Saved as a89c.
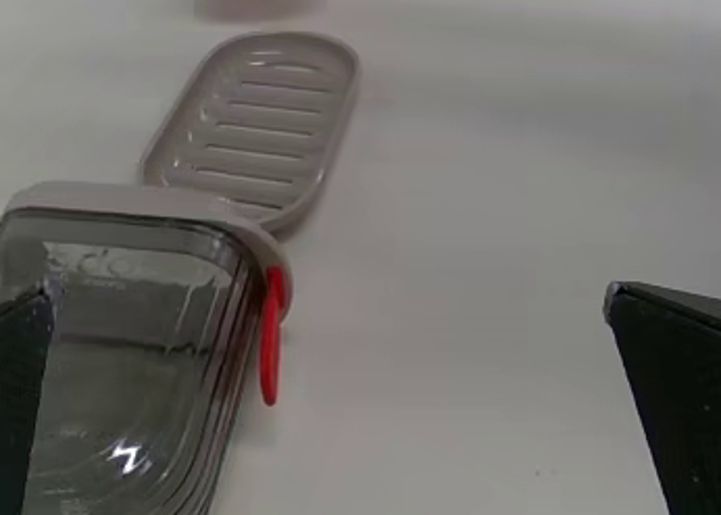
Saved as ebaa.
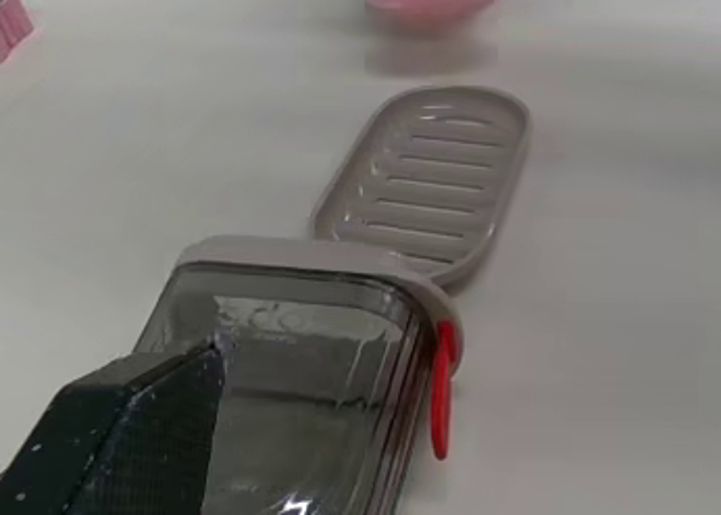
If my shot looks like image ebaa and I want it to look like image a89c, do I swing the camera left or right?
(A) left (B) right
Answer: (B)
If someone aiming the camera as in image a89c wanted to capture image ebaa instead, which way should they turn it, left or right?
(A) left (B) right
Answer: (A)
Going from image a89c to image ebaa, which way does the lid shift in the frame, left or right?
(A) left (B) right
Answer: (B)
